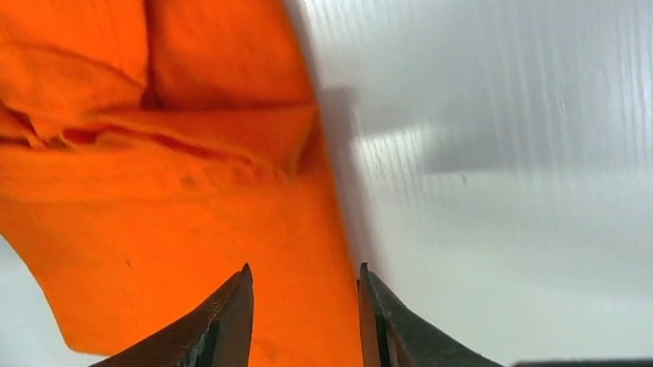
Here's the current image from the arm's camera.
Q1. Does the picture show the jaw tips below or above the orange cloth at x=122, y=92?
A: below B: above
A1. A: below

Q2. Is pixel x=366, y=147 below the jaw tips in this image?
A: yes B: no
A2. B: no

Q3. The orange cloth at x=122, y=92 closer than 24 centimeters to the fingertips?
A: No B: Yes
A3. B: Yes

